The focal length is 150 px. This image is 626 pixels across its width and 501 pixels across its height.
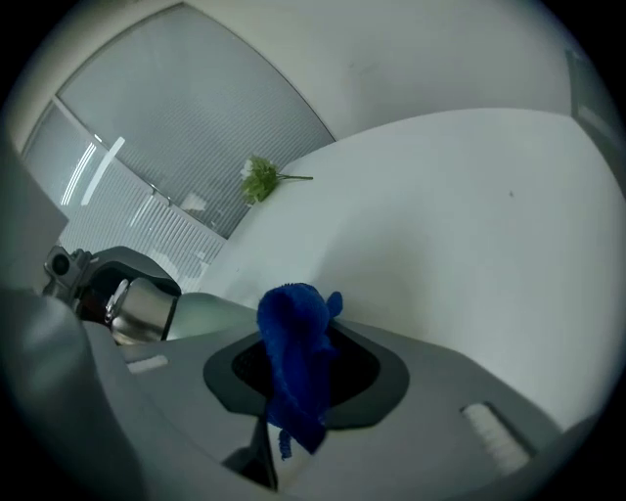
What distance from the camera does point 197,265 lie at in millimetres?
665

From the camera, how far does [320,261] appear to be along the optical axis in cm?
15.7

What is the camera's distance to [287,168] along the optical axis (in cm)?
51.2

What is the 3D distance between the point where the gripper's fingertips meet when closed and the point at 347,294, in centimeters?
4.1

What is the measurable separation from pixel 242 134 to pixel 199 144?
0.235m

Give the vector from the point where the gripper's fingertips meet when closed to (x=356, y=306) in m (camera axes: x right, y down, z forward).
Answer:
(0.042, -0.007, 0.001)

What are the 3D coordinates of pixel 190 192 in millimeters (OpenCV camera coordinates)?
(-602, -273, 586)

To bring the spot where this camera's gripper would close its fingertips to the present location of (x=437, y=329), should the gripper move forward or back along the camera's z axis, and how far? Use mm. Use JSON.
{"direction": "back", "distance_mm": 42}

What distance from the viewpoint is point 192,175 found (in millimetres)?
572

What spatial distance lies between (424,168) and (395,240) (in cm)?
9.5

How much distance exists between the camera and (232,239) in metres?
0.470

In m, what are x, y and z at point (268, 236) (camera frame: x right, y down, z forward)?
(-0.084, -0.021, 0.279)

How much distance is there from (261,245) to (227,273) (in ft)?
0.450

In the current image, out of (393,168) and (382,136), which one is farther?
(382,136)

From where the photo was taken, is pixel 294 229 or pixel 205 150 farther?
pixel 205 150

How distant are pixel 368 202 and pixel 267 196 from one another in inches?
15.65

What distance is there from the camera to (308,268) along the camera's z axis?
163 mm

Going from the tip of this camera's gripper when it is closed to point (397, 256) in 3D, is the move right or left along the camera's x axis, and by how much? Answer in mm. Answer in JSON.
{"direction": "right", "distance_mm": 74}

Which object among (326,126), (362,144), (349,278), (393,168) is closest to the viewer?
(349,278)

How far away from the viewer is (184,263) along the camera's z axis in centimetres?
62.5

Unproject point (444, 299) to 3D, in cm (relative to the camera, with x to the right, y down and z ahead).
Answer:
(8.2, 3.3, 7.0)

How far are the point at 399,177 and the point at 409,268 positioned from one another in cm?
10.9

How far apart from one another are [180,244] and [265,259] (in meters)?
0.685

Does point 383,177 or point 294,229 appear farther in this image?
point 294,229

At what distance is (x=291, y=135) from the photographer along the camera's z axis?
806 millimetres

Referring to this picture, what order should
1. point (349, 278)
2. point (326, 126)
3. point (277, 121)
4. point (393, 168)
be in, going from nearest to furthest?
point (349, 278)
point (393, 168)
point (277, 121)
point (326, 126)

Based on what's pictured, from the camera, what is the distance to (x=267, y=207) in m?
0.390
